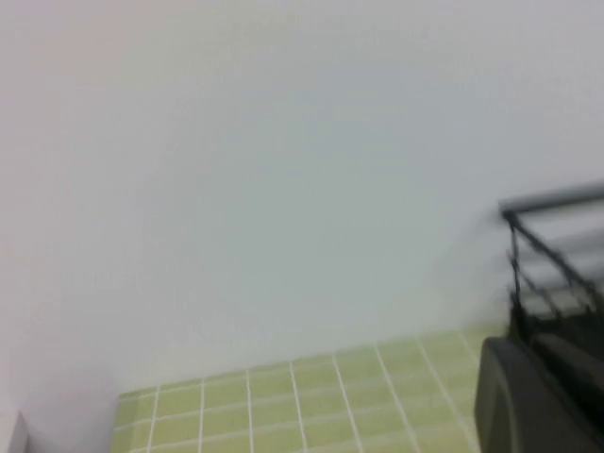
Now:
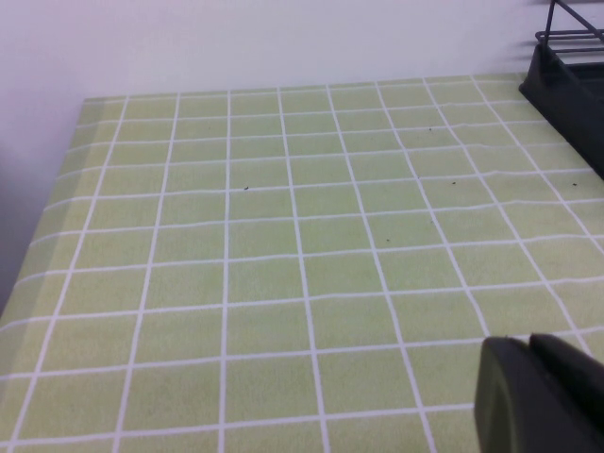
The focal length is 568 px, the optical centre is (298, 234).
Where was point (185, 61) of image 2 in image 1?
[207, 353]
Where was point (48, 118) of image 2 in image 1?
[87, 414]
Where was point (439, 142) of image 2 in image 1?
[440, 419]
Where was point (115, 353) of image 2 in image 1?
out of view
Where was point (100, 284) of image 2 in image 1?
out of view
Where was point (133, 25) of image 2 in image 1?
[162, 333]
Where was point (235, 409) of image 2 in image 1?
out of view
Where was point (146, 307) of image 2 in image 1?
out of view
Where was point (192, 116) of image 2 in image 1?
[216, 406]
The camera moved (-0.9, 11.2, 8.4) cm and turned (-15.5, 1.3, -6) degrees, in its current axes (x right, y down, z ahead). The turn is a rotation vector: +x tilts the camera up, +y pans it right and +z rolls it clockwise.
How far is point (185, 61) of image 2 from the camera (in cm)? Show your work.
In image 1: (207, 353)
Lens distortion: small
Corrected for the turn = (207, 353) rotated by (15.5, -1.3, 6) degrees = (192, 187)
Shift in y = 187 − 61 = 126 px
Pixels from centre = 187 − 234 = -47 px
Depth = (focal length × move down − pixels from centre × move ahead) ÷ shift = (568 × 11.2 − (-47) × 8.4) ÷ 126 = (6361.6 − (-394.8)) ÷ 126 = 6756.4 ÷ 126 = 53.6 cm
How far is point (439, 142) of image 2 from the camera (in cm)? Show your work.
In image 1: (440, 419)
Lens distortion: small
Corrected for the turn = (440, 419) rotated by (15.5, -1.3, 6) degrees = (408, 271)
Shift in y = 271 − 142 = 129 px
Pixels from centre = 271 − 234 = 37 px
Depth = (focal length × move down − pixels from centre × move ahead) ÷ shift = (568 × 11.2 − 37 × 8.4) ÷ 129 = (6361.6 − 310.8) ÷ 129 = 6050.8 ÷ 129 = 46.9 cm
